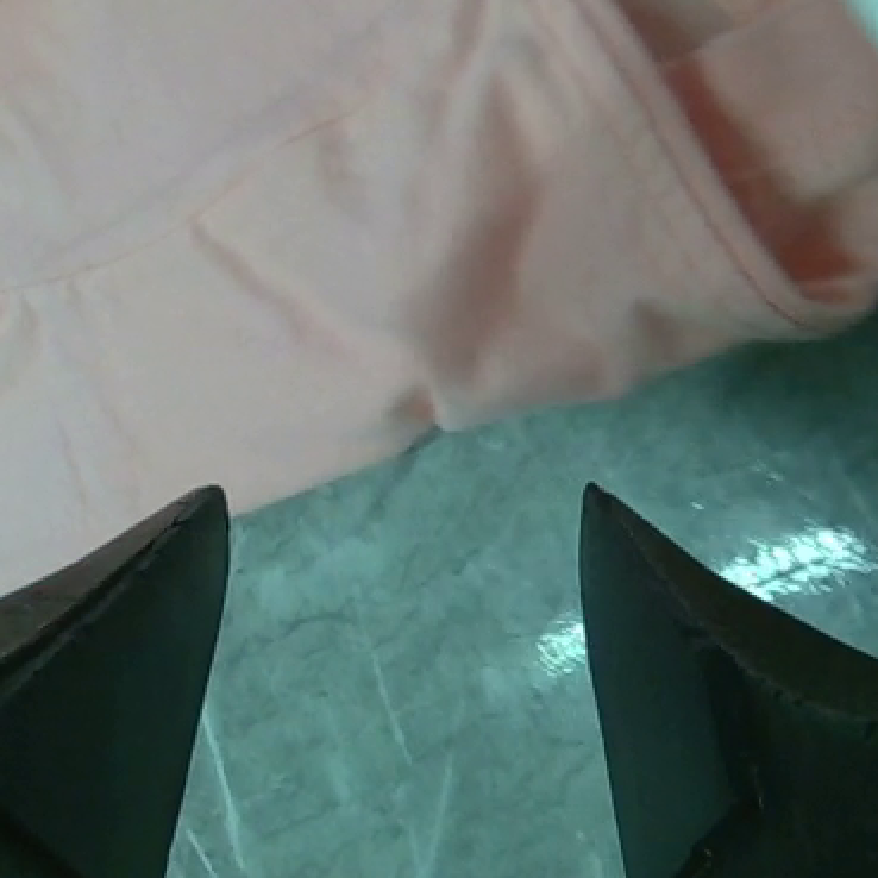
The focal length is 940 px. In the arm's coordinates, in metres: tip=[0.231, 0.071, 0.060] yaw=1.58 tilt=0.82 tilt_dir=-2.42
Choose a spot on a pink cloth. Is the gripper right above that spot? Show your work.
Pink cloth: pixel (105, 172)
Going straight down, the gripper lands at: (557, 431)
Error right in the image ≈ -0.136 m
Error up in the image ≈ 0.048 m
Image right, in the arm's axes = (cos(yaw), sin(yaw)) = (cos(1.58), sin(1.58)) = (-0.009, 1.000)
Image up, in the arm's axes = (-sin(yaw), cos(yaw)) = (-1.000, -0.009)
Move = error right * image right + error up * image up = -0.136 * (-0.009, 1.000) + 0.048 * (-1.000, -0.009) = (-0.047, -0.136) m
Target = tip + move = (0.231, 0.071) + (-0.047, -0.136) = (0.184, -0.065) m
Length of the move = sqrt((-0.047)^2 + (-0.136)^2) = 0.144 m
Lined up (within 0.02 m)? 0.144 >= 0.02, so no
